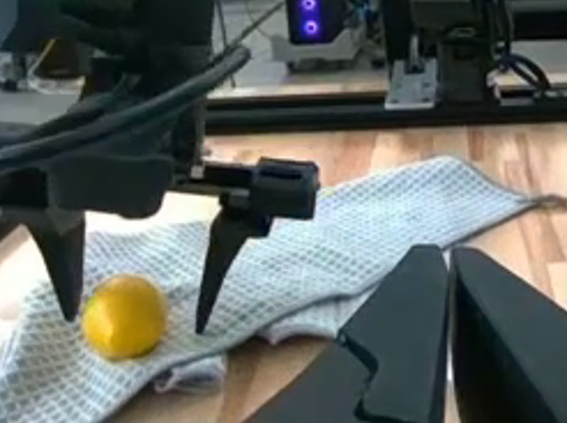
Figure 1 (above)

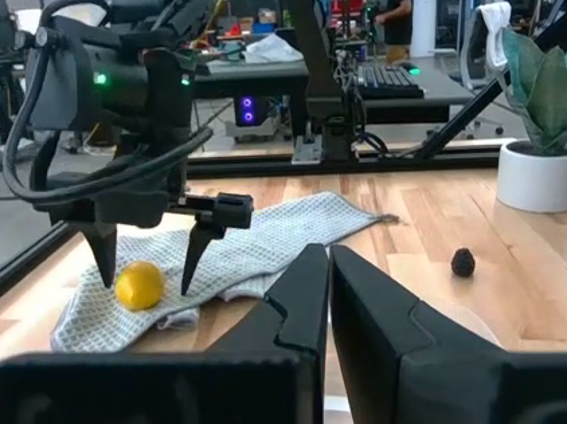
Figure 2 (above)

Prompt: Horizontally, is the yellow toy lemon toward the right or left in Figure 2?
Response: left

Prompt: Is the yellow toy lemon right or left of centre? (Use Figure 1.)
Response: left

